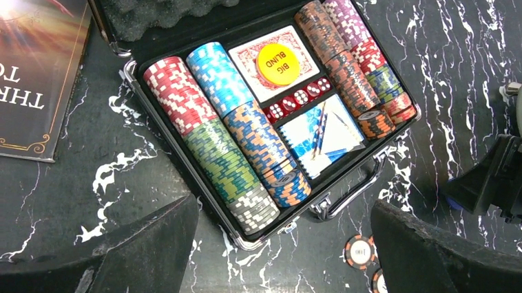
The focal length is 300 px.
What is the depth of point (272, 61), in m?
0.32
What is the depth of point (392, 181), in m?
0.40
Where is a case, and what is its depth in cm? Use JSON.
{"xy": [232, 25], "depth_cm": 30.8}
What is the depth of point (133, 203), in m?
0.28
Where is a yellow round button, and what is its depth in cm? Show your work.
Position in the image: (278, 64)
Endpoints: (258, 54), (299, 75)
Span in pixels = √((299 − 258)² + (75 − 54)²) = 46 px
Physical span ≈ 4.9 cm
Distance = focal length × physical span / span in pixels = 300 × 4.9 / 46 = 32.0 cm
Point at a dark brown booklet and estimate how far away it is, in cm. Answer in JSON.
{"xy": [43, 24], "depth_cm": 26.5}
